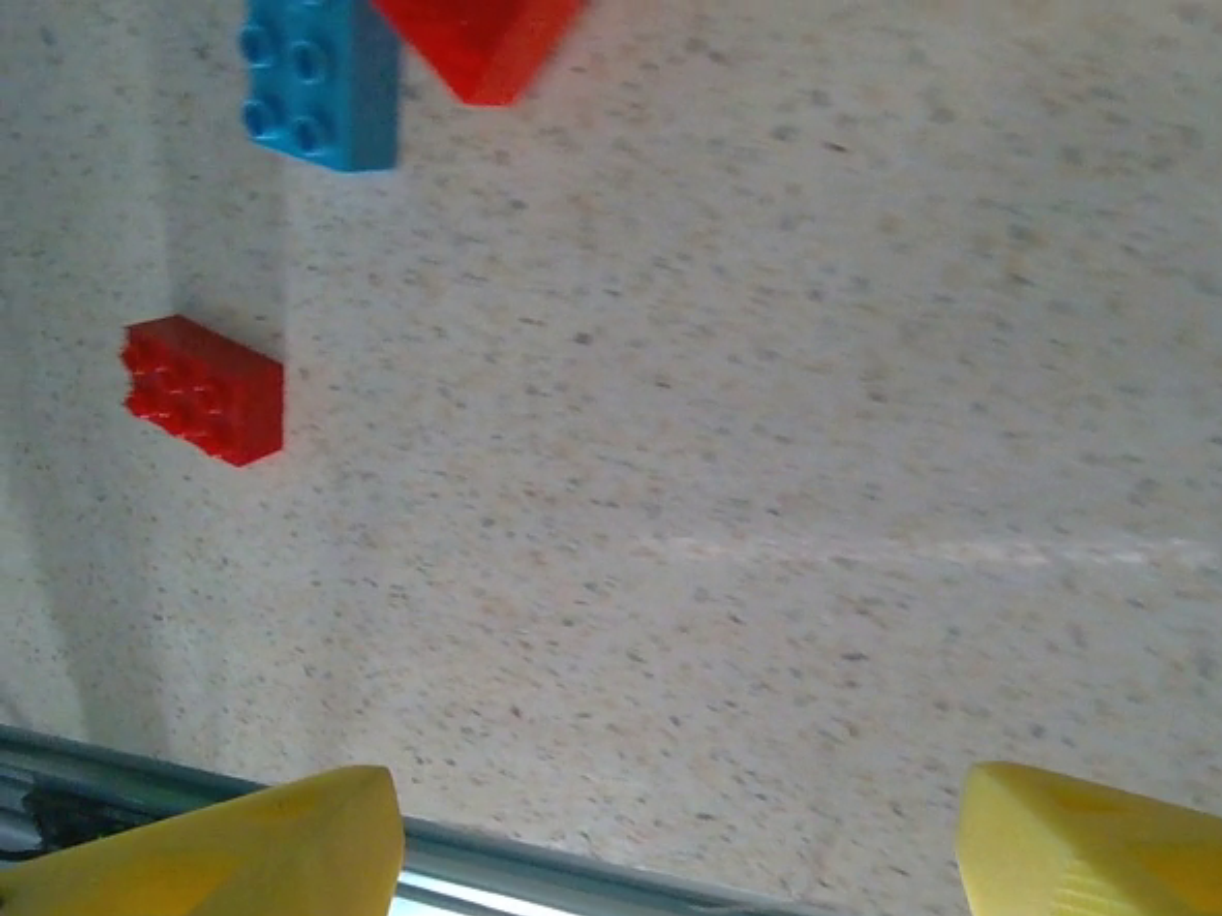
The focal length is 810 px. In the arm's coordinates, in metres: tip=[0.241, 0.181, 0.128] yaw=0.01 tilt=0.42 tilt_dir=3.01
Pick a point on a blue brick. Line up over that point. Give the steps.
Blue brick: at (323, 56)
Spot straight below the gripper: (874, 468)
Gap right in the image ~ -0.128 m
Gap up in the image ~ 0.092 m
Image right, in the arm's axes = (cos(yaw), sin(yaw)) = (cos(0.01), sin(0.01)) = (1.000, 0.010)
Image up, in the arm's axes = (-sin(yaw), cos(yaw)) = (-0.010, 1.000)
Move = gap right * image right + gap up * image up = -0.128 * (1.000, 0.010) + 0.092 * (-0.010, 1.000) = (-0.129, 0.091) m
New position = tip + move = (0.241, 0.181) + (-0.129, 0.091) = (0.112, 0.272) m
Distance to move = sqrt((-0.129)**2 + 0.091**2) = 0.158 m
Lined up before the move (within 0.02 m)? 0.158 >= 0.02, so no
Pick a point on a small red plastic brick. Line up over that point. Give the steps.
Small red plastic brick: at (203, 387)
Spot straight below the gripper: (874, 468)
Gap right in the image ~ -0.199 m
Gap up in the image ~ 0.008 m
Image right, in the arm's axes = (cos(yaw), sin(yaw)) = (cos(0.01), sin(0.01)) = (1.000, 0.010)
Image up, in the arm's axes = (-sin(yaw), cos(yaw)) = (-0.010, 1.000)
Move = gap right * image right + gap up * image up = -0.199 * (1.000, 0.010) + 0.008 * (-0.010, 1.000) = (-0.199, 0.006) m
New position = tip + move = (0.241, 0.181) + (-0.199, 0.006) = (0.042, 0.187) m
Distance to move = sqrt((-0.199)**2 + 0.006**2) = 0.199 m
Lined up before the move (within 0.02 m)? 0.199 >= 0.02, so no
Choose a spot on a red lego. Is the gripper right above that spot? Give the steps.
Red lego: at (484, 46)
Spot straight below the gripper: (874, 468)
Gap right in the image ~ -0.082 m
Gap up in the image ~ 0.092 m
Image right, in the arm's axes = (cos(yaw), sin(yaw)) = (cos(0.01), sin(0.01)) = (1.000, 0.010)
Image up, in the arm's axes = (-sin(yaw), cos(yaw)) = (-0.010, 1.000)
Move = gap right * image right + gap up * image up = -0.082 * (1.000, 0.010) + 0.092 * (-0.010, 1.000) = (-0.083, 0.091) m
New position = tip + move = (0.241, 0.181) + (-0.083, 0.091) = (0.158, 0.272) m
Distance to move = sqrt((-0.083)**2 + 0.091**2) = 0.123 m
Lined up (within 0.02 m)? 0.123 >= 0.02, so no
